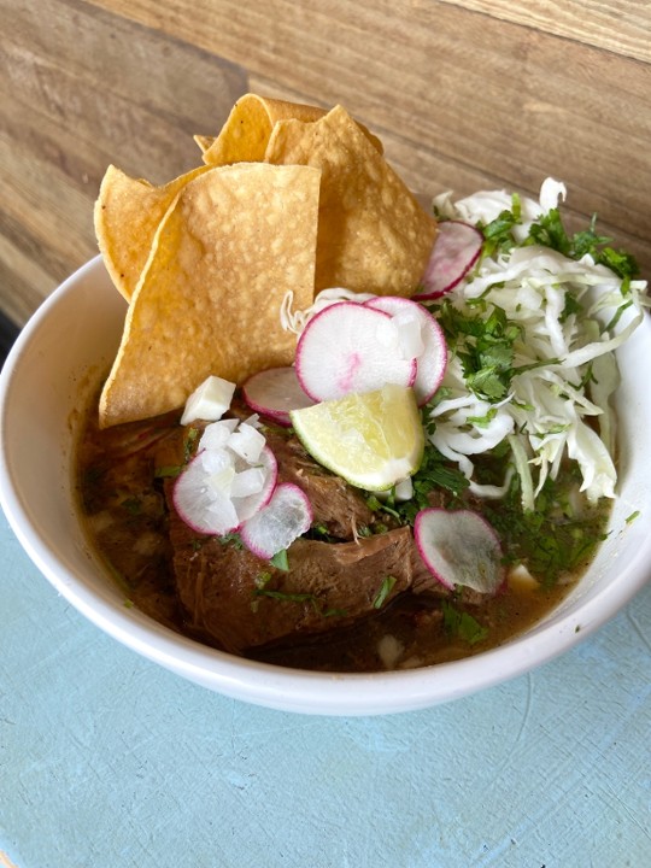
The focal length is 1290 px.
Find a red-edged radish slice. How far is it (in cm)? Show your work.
Location: (350, 353)
Opposite edges: (297, 352), (415, 359)
Size in pixels = √((415 - 297)² + (359 - 352)²) = 118 px
Real size ≈ 3.4 cm
Distance from the camera = focal length · real size / size in pixels = 1290 · 3.4 / 118 = 37.2 cm
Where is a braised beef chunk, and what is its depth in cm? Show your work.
Location: (283, 594)
Opposite edges: (177, 590), (409, 578)
Size in pixels = √((409 - 177)² + (590 - 578)²) = 232 px
Real size ≈ 6.3 cm
Distance from the camera = focal length · real size / size in pixels = 1290 · 6.3 / 232 = 35.0 cm
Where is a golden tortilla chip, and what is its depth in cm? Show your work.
Location: (216, 288)
Opposite edges: (105, 426), (298, 168)
Size in pixels = √((298 - 105)² + (426 - 168)²) = 322 px
Real size ≈ 9.3 cm
Distance from the camera = focal length · real size / size in pixels = 1290 · 9.3 / 322 = 37.3 cm
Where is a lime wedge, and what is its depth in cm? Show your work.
Location: (364, 435)
Opposite edges: (294, 429), (423, 440)
Size in pixels = √((423 - 294)² + (440 - 429)²) = 129 px
Real size ≈ 3.6 cm
Distance from the camera = focal length · real size / size in pixels = 1290 · 3.6 / 129 = 36.0 cm
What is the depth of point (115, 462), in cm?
38.6
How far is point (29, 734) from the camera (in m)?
0.354
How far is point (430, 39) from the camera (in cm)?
46.0
